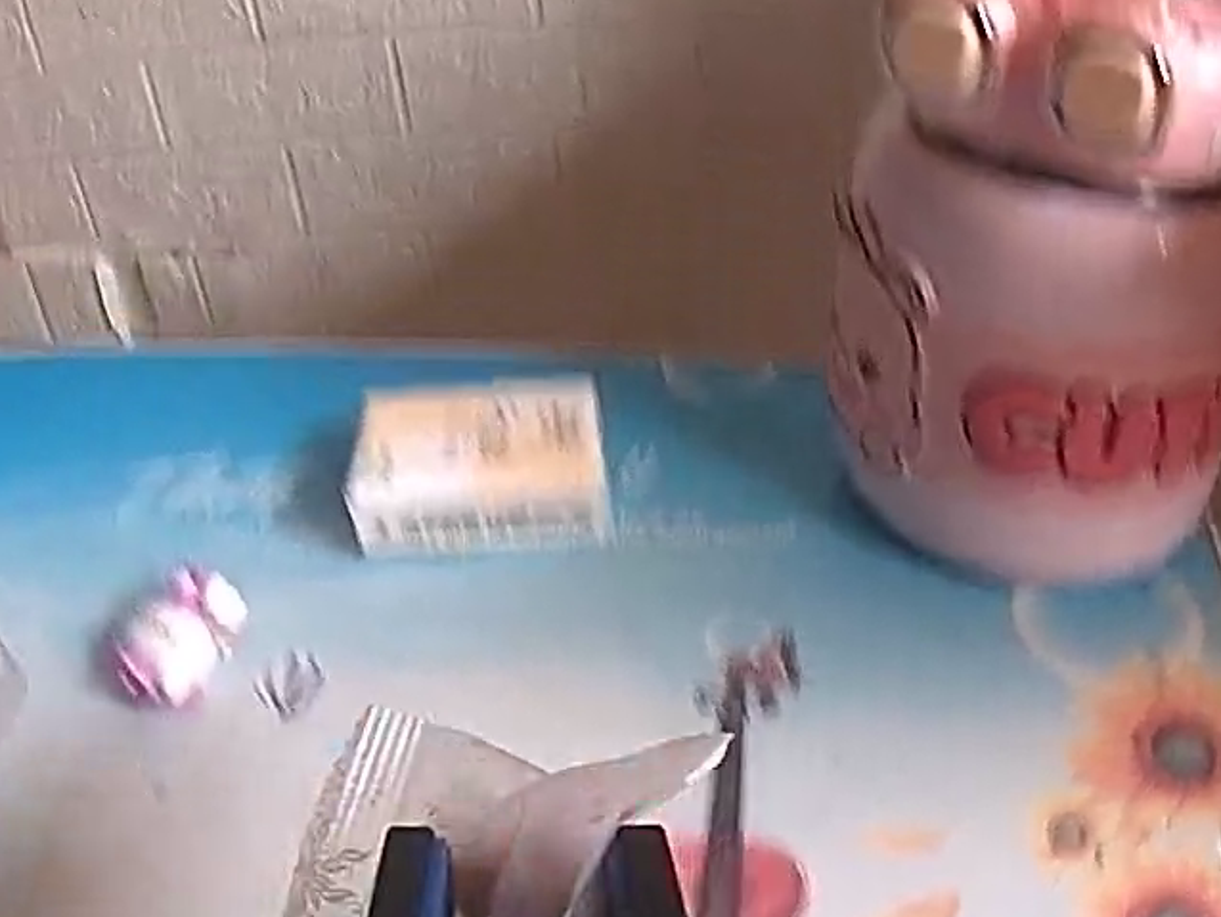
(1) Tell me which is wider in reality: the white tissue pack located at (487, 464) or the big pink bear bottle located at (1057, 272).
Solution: The big pink bear bottle
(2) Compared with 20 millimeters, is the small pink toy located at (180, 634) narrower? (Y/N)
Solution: N
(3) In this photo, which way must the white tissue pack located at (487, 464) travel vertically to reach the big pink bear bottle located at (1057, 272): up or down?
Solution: Up
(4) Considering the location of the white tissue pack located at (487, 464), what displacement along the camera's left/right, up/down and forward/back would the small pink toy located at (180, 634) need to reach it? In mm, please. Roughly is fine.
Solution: Right 69 millimeters, up 40 millimeters and forward 27 millimeters
